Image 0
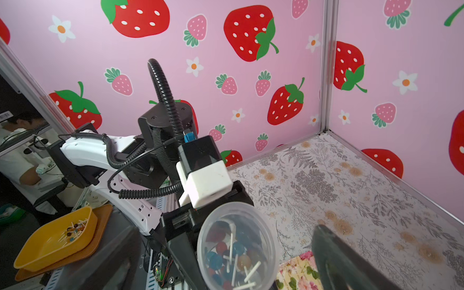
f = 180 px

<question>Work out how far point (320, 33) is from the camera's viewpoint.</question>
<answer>67.7 centimeters.</answer>
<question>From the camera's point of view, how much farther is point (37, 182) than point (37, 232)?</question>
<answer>37.1 centimeters.</answer>
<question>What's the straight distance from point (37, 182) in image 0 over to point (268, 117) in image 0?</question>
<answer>146.9 centimeters.</answer>
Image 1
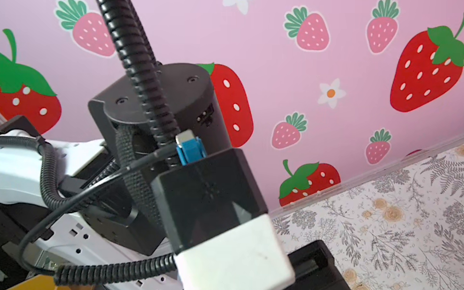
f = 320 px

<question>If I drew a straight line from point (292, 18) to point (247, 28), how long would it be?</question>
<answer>8.6 centimeters.</answer>
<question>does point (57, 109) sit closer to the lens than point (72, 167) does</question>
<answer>No.</answer>
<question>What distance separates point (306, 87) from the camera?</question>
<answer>67.9 centimeters.</answer>
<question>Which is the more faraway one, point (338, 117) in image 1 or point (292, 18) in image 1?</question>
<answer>Point (338, 117) in image 1.</answer>
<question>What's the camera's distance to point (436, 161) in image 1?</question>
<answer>67.5 centimeters.</answer>
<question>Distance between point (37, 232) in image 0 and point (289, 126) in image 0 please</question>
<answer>116.4 centimeters.</answer>
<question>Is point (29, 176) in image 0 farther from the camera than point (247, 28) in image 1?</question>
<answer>Yes.</answer>
